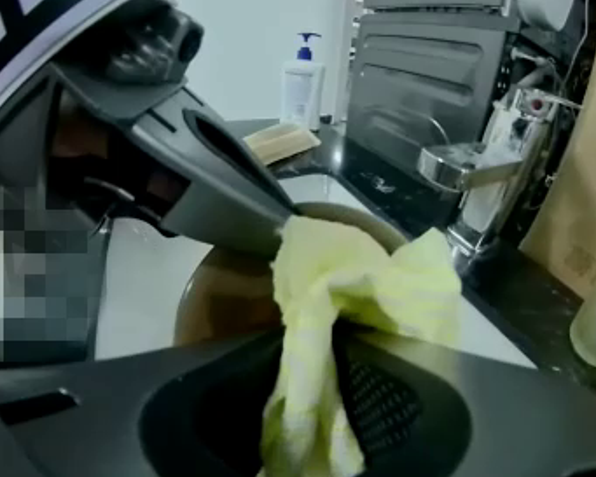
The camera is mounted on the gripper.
Is the bowl @ 217,290 less than 60 millimeters away from where the picture was taken? Return a boolean. Answer: false
Looking at this photo, is pixel 84,69 or pixel 228,27 farther from where the picture was taken? Reply in plain English. Answer: For pixel 84,69 versus pixel 228,27, the deeper object is pixel 228,27.
How much further away from here is pixel 259,100 than pixel 458,39 (mm)? Roughly is fine. Reply in plain English. Answer: The extra depth of pixel 259,100 over pixel 458,39 is 1592 millimeters.
What's the z-distance of pixel 173,301 from the camera (mm)? Roughly is fine. Reply in plain English. Answer: The distance between the lens and pixel 173,301 is 200 millimeters.
please estimate depth for pixel 537,100
Use mm. Roughly is fine. Reply in plain English. Answer: The distance between the camera and pixel 537,100 comes out to 148 millimeters.
Give me the depth of pixel 450,152. Use mm. Roughly is fine. Reply in plain English. Answer: The distance from the camera to pixel 450,152 is 165 millimeters.
